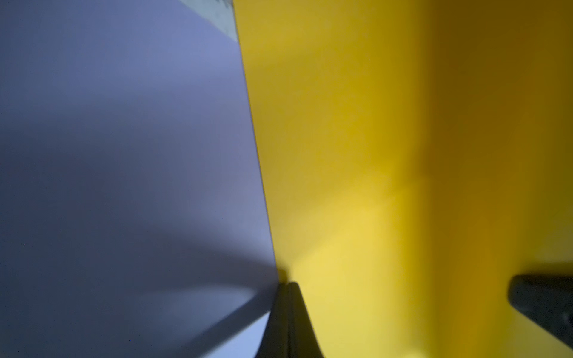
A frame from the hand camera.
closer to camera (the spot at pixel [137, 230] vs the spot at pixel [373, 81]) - the spot at pixel [137, 230]
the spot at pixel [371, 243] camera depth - 11.1cm
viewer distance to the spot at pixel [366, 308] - 11.8cm
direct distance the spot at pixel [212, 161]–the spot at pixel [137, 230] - 3.1cm
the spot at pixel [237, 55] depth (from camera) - 6.6cm
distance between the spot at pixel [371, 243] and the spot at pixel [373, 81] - 7.8cm
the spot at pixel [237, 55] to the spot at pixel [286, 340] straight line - 8.8cm
